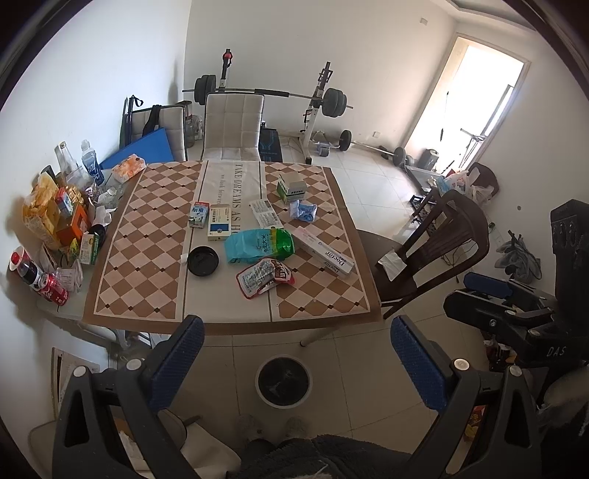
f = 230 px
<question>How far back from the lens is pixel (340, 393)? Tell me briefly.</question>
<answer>Looks like 1.07 m.</answer>
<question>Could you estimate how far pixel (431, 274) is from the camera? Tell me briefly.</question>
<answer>Maybe 1.77 m.</answer>
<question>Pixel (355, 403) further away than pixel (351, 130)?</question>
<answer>No.</answer>
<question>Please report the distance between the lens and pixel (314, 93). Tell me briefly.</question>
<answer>Around 1.88 m.</answer>
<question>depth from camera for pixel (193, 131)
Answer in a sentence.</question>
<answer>Its depth is about 1.92 m.</answer>
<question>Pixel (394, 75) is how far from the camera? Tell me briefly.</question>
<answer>1.96 m from the camera.</answer>
